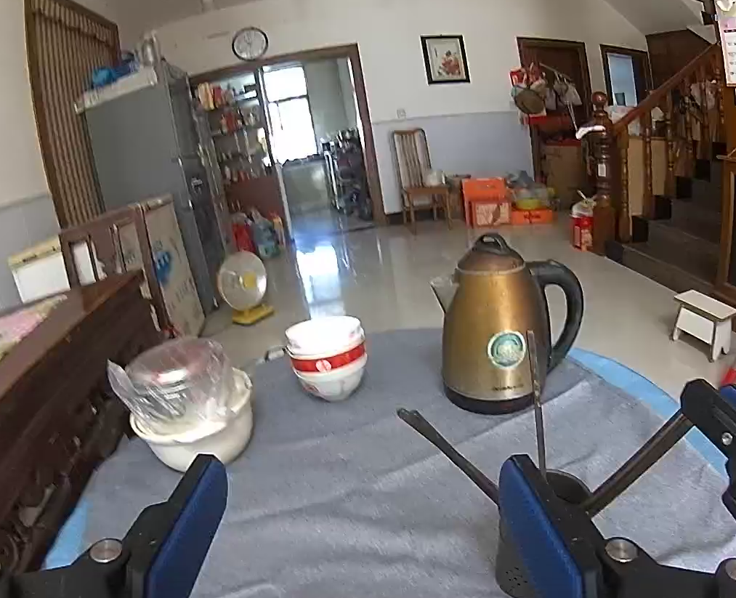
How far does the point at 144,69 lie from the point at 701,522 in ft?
10.55

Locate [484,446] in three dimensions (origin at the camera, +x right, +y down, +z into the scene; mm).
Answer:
(148, 183, 526)

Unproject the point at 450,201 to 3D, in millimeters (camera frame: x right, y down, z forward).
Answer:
(837, -1004, 4458)

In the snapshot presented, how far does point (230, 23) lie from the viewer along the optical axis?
382.6 cm

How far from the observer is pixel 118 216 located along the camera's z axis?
1.47m

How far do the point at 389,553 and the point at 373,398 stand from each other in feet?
0.96

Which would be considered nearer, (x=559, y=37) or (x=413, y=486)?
(x=413, y=486)

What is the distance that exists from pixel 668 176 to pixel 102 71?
13.343 feet

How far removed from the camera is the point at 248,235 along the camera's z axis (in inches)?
163.31

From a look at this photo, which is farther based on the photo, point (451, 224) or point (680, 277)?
point (451, 224)

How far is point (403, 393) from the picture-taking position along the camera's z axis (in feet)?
2.20

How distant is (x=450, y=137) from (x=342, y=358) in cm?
446.5

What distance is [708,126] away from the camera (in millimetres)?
2642

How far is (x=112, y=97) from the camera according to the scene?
2.38 metres

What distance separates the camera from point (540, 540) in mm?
88

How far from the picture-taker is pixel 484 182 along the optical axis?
164.74 inches

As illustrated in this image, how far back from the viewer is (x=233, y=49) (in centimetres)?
394.4

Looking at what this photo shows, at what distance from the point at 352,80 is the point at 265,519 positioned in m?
4.61

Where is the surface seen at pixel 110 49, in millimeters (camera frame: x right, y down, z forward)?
(-2134, -2184, 2898)

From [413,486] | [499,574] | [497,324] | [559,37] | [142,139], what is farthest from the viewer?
[559,37]

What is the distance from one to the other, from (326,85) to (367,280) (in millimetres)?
2550

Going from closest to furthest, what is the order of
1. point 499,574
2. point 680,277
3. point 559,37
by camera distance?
point 499,574 → point 680,277 → point 559,37

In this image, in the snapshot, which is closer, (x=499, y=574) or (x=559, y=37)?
(x=499, y=574)
